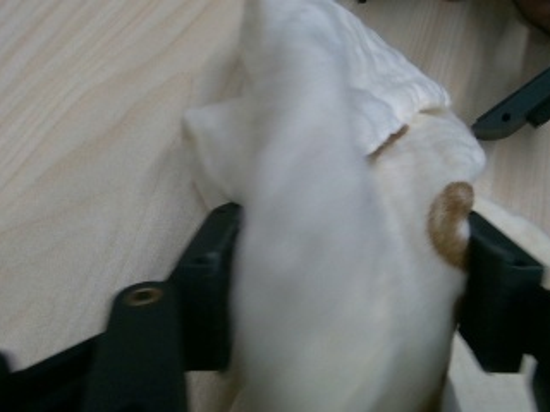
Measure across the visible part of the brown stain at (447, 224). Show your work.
Real size ≈ 1.7 cm
Edges: (444, 258), (453, 183)
Size in pixels = sqrt((453 - 444)^2 + (258 - 183)^2) = 76 px
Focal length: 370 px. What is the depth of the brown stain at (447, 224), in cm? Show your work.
Distance = focal length * real size / size in pixels = 370 * 1.7 / 76 = 8.3 cm
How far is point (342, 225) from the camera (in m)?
0.070
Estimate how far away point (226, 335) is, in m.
0.074
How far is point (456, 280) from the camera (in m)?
0.080
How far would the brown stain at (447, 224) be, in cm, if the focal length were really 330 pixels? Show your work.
Distance = focal length * real size / size in pixels = 330 * 1.7 / 76 = 7.4 cm
